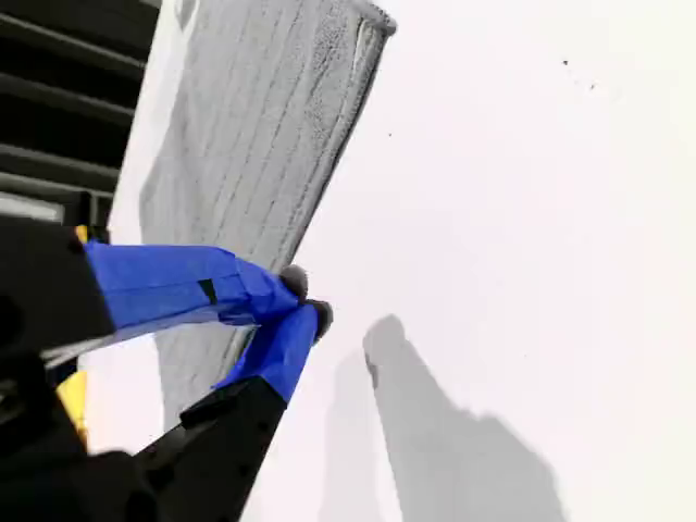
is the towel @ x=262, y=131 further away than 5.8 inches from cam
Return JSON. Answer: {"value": true}
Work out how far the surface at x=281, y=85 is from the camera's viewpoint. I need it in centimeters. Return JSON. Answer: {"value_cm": 27.5}
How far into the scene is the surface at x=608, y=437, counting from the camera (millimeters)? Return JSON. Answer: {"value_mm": 102}
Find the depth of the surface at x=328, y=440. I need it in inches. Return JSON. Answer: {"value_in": 7.2}
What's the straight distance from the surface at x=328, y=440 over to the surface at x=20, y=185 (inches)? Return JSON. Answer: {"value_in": 136.4}
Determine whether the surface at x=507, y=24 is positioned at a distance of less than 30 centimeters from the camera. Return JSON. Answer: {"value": true}
